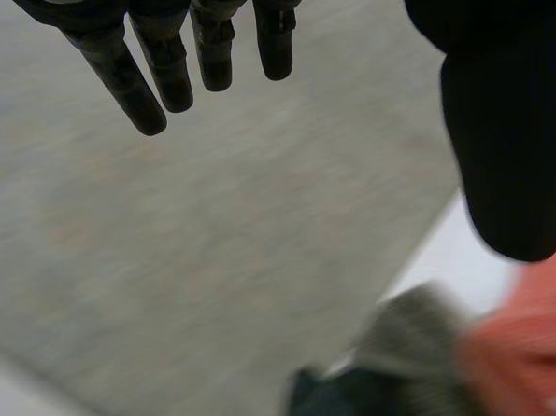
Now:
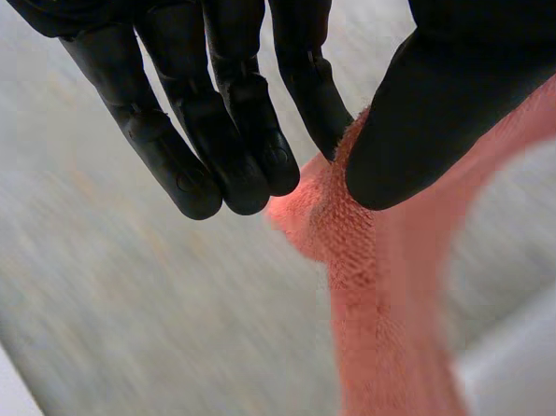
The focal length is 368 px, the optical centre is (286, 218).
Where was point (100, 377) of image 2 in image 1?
[98, 332]
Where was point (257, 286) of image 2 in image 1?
[238, 182]
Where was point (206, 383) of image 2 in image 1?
[218, 300]
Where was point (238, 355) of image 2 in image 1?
[242, 261]
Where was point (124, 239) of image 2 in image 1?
[67, 173]
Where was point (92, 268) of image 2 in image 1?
[40, 217]
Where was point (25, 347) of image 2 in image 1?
out of view
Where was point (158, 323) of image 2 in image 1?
[142, 254]
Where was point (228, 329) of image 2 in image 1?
[222, 237]
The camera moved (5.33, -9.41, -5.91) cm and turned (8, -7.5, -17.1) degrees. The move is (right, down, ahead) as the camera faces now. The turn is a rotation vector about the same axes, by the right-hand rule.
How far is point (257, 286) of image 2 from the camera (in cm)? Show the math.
Same point in image 1: (238, 182)
Lens distortion: small
Without the rotation = (238, 182) rotated by (-8, 7.5, 17.1) degrees = (291, 228)
Disparity in y = 228 - 286 = -58 px
Pixels from centre = 228 - 218 = 10 px
Depth = (focal length * move down - pixels from centre * move ahead) / disparity = (368 * (-9.41) - 10 * (-5.91)) / (-58) = (-3462.88 - (-59.1)) / (-58) = -3403.78 / (-58) = 58.7 cm
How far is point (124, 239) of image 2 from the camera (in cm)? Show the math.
Same point in image 1: (67, 173)
Lens distortion: small
Without the rotation = (67, 173) rotated by (-8, 7.5, 17.1) degrees = (144, 175)
Disparity in y = 175 - 239 = -64 px
Pixels from centre = 175 - 218 = -43 px
Depth = (focal length * move down - pixels from centre * move ahead) / disparity = (368 * (-9.41) - (-43) * (-5.91)) / (-64) = (-3462.88 - 254.13) / (-64) = -3717.01 / (-64) = 58.1 cm
